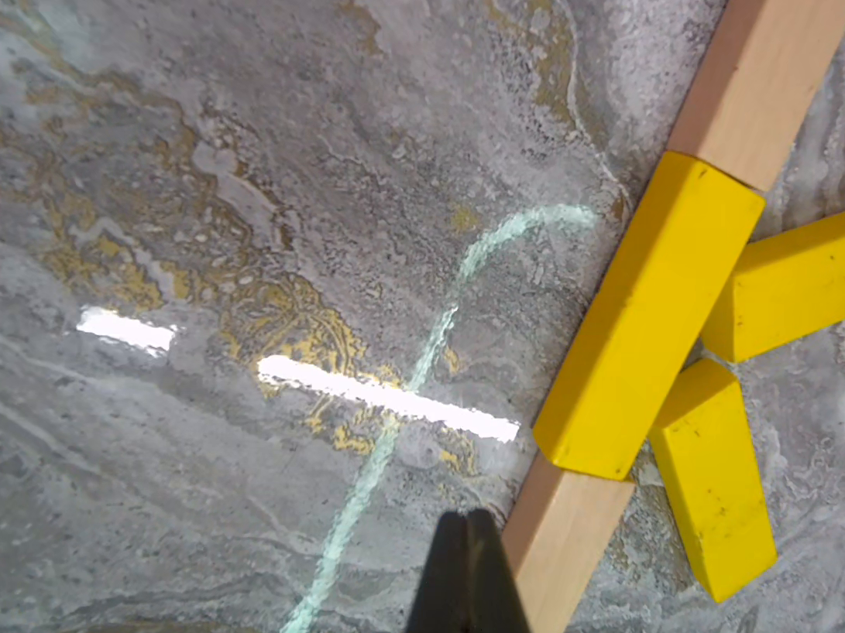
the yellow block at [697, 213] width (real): 0.03 metres
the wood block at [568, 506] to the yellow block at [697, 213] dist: 0.09 metres
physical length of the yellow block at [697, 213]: 0.09 metres
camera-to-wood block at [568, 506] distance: 0.16 metres
